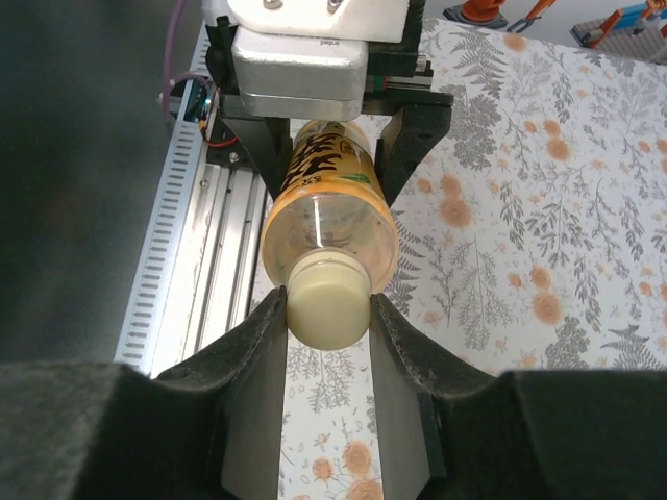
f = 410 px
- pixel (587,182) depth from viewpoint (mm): 620
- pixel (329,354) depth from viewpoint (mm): 471
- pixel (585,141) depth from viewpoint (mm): 650
